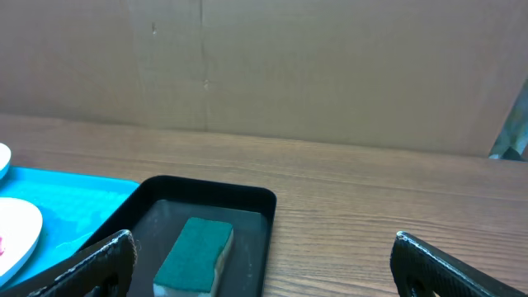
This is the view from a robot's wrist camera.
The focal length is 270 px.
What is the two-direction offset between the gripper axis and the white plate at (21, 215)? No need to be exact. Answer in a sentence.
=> To line the gripper up with the white plate at (21, 215) in its own frame, it should move 31 cm to the left and 15 cm down.
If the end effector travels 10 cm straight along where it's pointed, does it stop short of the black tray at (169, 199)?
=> Yes.
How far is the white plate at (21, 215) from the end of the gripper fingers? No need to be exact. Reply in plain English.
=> Straight-line range from the fingertips to the white plate at (21, 215): 40 cm.
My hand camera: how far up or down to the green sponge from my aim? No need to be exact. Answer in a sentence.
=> To line the gripper up with the green sponge in its own frame, it must move 14 cm down.
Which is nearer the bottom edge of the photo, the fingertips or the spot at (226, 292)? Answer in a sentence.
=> The spot at (226, 292) is nearer the bottom of the photo than the fingertips.
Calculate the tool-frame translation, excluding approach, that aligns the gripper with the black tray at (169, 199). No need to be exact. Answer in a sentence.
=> Aligning the claw with the black tray at (169, 199) in the end effector's frame takes 14 cm to the left and 16 cm down.
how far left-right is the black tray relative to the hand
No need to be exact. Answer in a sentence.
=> The left-right offset of the black tray with respect to the end effector is 14 cm to the left.
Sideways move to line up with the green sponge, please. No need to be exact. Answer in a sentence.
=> Measured left/right from the fingertips, the green sponge sits 7 cm to the left.
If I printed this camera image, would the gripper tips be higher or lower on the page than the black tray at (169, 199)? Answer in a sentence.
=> The gripper tips are lower in the camera image.
